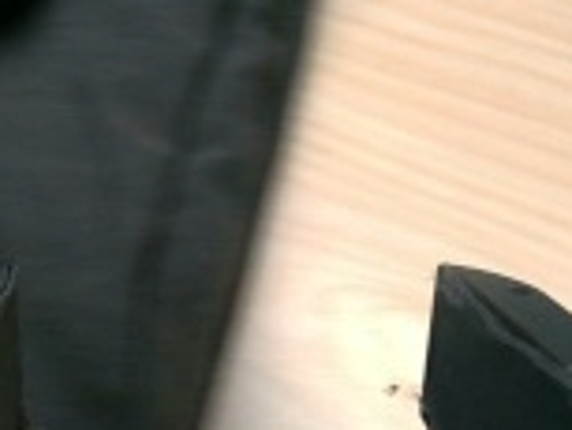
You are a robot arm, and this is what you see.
Measure the straight-line distance from point (308, 35) to point (151, 20). Use mm.

Around 50 mm.

Can you estimate how far point (267, 147) is from point (233, 76) in mm?

Around 30 mm.

How far is point (308, 35) from me, looking through this camera in mm?

Around 260 mm.

Could you estimate how far point (499, 394) is from the camera in mm?

Around 87 mm.

distance point (499, 394) and point (282, 286)
Use mm.

Around 116 mm.

Taking 100 mm as the threshold, is point (267, 147) beyond it from the camera? Write 1 for yes and 0 for no.

1

